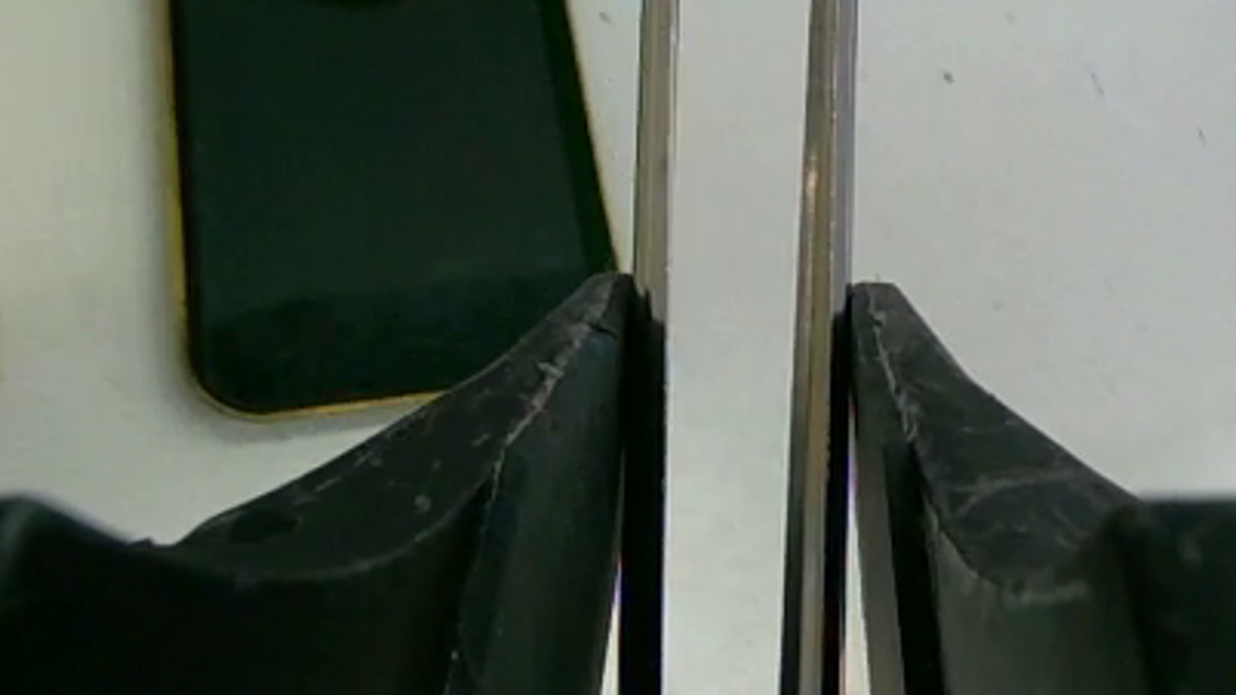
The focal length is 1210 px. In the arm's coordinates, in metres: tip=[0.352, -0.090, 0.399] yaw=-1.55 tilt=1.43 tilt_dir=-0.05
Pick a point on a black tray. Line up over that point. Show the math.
Black tray: pixel (388, 198)
Spot straight below the gripper: (350, 680)
Error right in the image ≈ -0.019 m (measured in the arm's xy plane; from this camera angle, the point appears right of the landing spot)
Error up in the image ≈ 0.197 m
Image right, in the arm's axes = (cos(yaw), sin(yaw)) = (cos(-1.55), sin(-1.55)) = (0.021, -1.000)
Image up, in the arm's axes = (-sin(yaw), cos(yaw)) = (1.000, 0.021)
Move = error right × image right + error up × image up = -0.019 × (0.021, -1.000) + 0.197 × (1.000, 0.021) = (0.197, 0.023) m
Target = tip + move = (0.352, -0.090) + (0.197, 0.023) = (0.549, -0.067) m
Length of the move = √(0.197² + 0.023²) = 0.198 m
Lined up before the move (within 0.02 m)? 0.198 ≥ 0.02, so no
